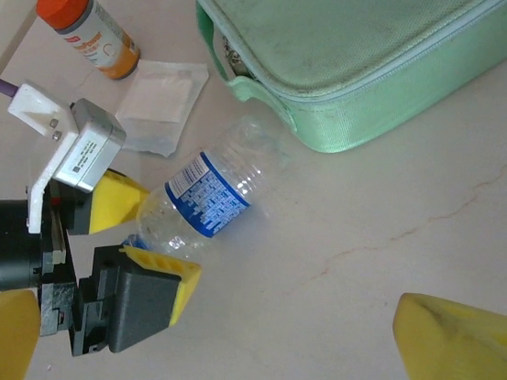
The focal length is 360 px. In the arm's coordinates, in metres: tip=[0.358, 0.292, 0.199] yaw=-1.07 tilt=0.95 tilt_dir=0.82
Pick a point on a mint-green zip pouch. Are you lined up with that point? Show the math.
Mint-green zip pouch: pixel (351, 44)
Where the gripper would land if it went straight down: (321, 328)
Gap right in the picture ≈ 0.048 m
Gap up in the picture ≈ 0.153 m
Picture right, in the arm's axes = (cos(yaw), sin(yaw)) = (cos(-1.07), sin(-1.07)) = (0.480, -0.877)
Picture up, in the arm's axes = (-sin(yaw), cos(yaw)) = (0.877, 0.480)
Move = gap right × picture right + gap up × picture up = 0.048 × (0.480, -0.877) + 0.153 × (0.877, 0.480) = (0.157, 0.031) m
Target = tip + move = (0.358, 0.292) + (0.157, 0.031) = (0.515, 0.323) m
Length of the move = √(0.157² + 0.031²) = 0.160 m
Lined up (within 0.02 m)? 0.160 ≥ 0.02, so no
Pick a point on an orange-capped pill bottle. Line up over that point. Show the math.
Orange-capped pill bottle: pixel (90, 28)
Where the gripper would land if it went straight down: (321, 328)
Gap right in the picture ≈ -0.183 m
Gap up in the picture ≈ 0.279 m
Picture right, in the arm's axes = (cos(yaw), sin(yaw)) = (cos(-1.07), sin(-1.07)) = (0.480, -0.877)
Picture up, in the arm's axes = (-sin(yaw), cos(yaw)) = (0.877, 0.480)
Move = gap right × picture right + gap up × picture up = -0.183 × (0.480, -0.877) + 0.279 × (0.877, 0.480) = (0.157, 0.294) m
Target = tip + move = (0.358, 0.292) + (0.157, 0.294) = (0.515, 0.586) m
Length of the move = √(0.157² + 0.294²) = 0.333 m
Lined up to begin with (within 0.02 m)? 0.333 ≥ 0.02, so no
